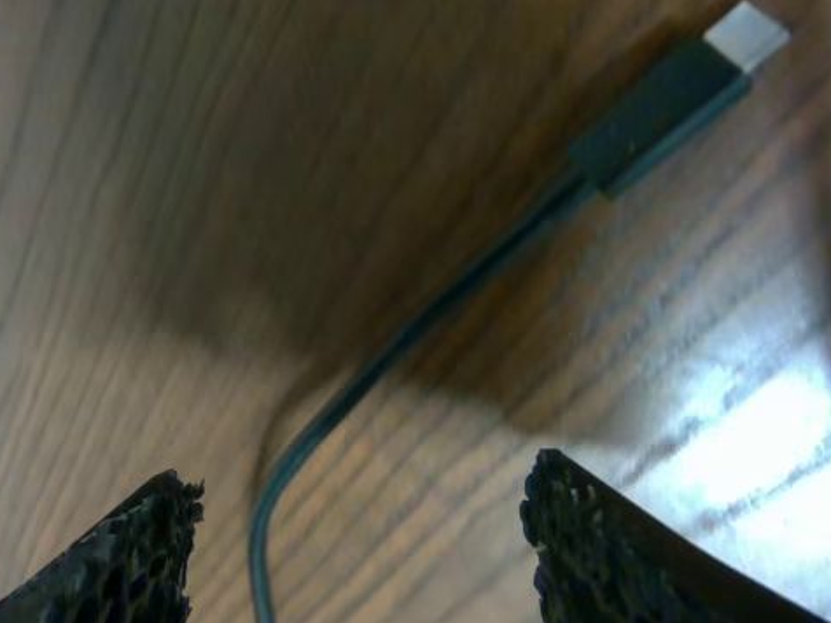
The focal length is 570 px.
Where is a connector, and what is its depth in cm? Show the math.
Pixel: (697, 83)
Edges: (655, 68), (704, 125)
Apparent span = sqrt((704 - 655)^2 + (125 - 68)^2) = 75 px
Actual span: about 1.1 cm
Distance = focal length * actual span / apparent span = 570 * 1.1 / 75 = 8.4 cm
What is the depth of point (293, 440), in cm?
12.9
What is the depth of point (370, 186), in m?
0.105
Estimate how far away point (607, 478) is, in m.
0.107
